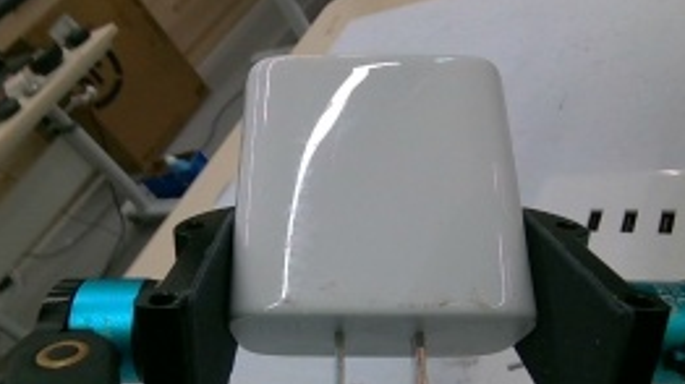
### How far should the jaws open to grab the white plug adapter at (380, 259)? A rough figure will do.
The breadth of the white plug adapter at (380, 259) is about 5 cm.

### What's the distance to the white plug adapter at (380, 259) from the camera position? A rough figure will do.
The estimated depth of the white plug adapter at (380, 259) from the camera is 9 cm.

